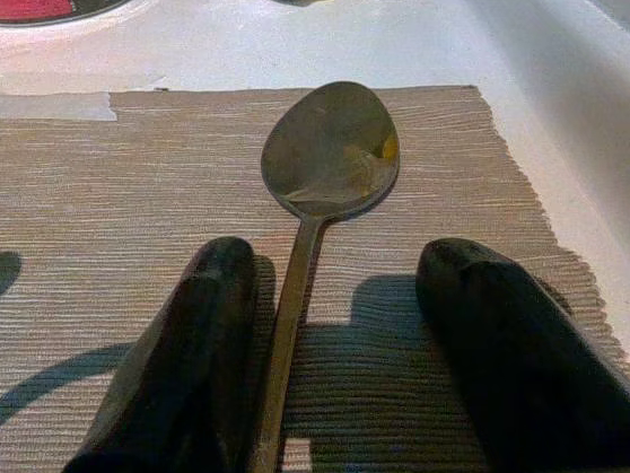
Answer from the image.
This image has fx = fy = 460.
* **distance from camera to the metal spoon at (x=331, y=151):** 5.5 inches
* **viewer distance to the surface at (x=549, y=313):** 2.9 inches
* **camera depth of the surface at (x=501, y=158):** 5.6 inches
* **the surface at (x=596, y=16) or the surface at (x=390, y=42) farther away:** the surface at (x=390, y=42)
